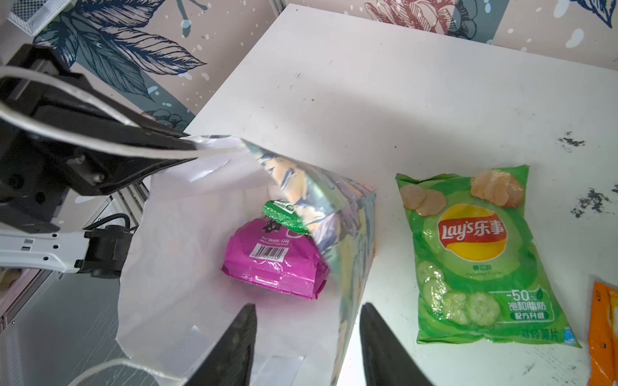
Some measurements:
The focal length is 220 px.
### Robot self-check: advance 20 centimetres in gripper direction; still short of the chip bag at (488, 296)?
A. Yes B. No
B.

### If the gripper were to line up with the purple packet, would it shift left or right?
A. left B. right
A.

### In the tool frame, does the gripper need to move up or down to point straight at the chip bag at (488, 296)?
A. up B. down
B.

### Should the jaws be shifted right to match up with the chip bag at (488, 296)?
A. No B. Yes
B.

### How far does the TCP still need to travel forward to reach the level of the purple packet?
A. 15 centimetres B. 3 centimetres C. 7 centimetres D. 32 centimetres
A.

